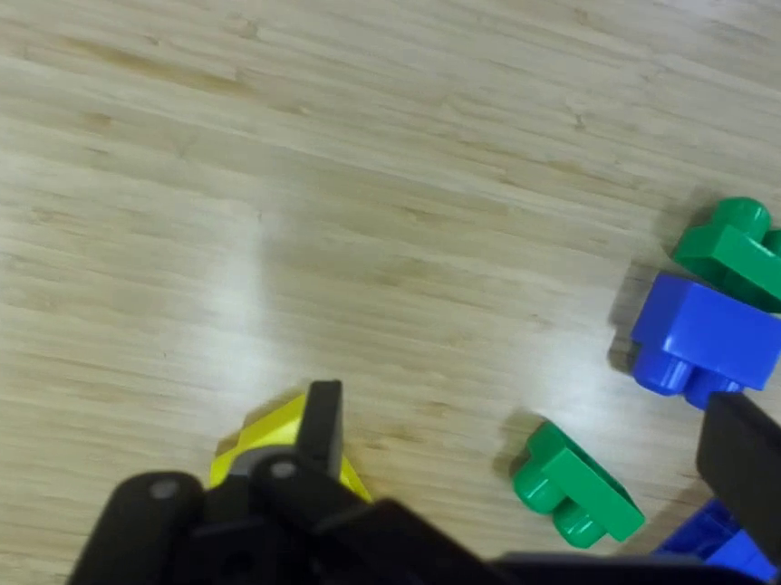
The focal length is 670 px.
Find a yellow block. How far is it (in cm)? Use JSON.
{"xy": [275, 422], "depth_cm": 31.4}
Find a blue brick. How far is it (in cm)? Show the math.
Pixel: (710, 340)
Edges: (637, 320), (769, 377)
Size in pixels = sqrt((769 - 637)^2 + (377 - 320)^2) = 144 px
Actual size: about 7.0 cm
Distance = focal length * actual size / size in pixels = 670 * 7.0 / 144 = 32.6 cm
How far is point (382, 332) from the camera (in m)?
0.34
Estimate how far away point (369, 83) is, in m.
0.31
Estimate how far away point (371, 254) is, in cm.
32.5
